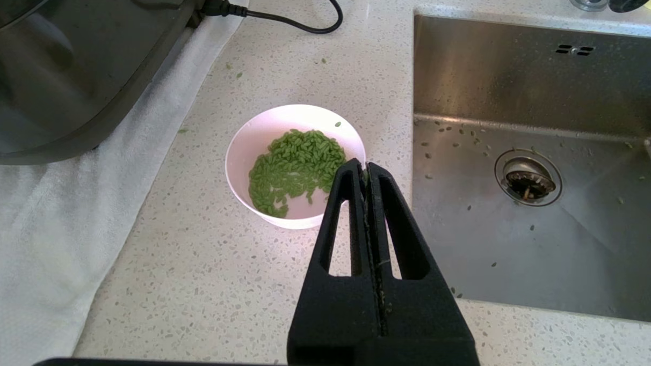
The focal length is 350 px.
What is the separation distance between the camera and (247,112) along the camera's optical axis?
385 mm

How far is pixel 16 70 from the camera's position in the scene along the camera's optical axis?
0.727 ft

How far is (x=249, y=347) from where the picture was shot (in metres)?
0.269

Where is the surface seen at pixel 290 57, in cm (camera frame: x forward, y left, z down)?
(42.8, 4.3, -15.5)

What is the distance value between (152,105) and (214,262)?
196 millimetres

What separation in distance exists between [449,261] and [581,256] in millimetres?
214

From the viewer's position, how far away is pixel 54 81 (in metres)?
0.244

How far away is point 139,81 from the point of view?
0.328 meters

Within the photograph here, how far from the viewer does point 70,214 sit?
1.034ft

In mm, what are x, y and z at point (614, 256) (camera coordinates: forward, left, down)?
(529, -456, 116)

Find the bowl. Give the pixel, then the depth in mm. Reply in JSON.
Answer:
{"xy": [253, 149], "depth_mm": 328}

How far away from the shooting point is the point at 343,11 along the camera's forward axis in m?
0.473

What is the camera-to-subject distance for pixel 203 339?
0.890ft

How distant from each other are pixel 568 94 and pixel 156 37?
61.1 centimetres

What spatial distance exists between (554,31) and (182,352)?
597 millimetres

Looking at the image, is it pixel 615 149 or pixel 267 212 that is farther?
pixel 615 149
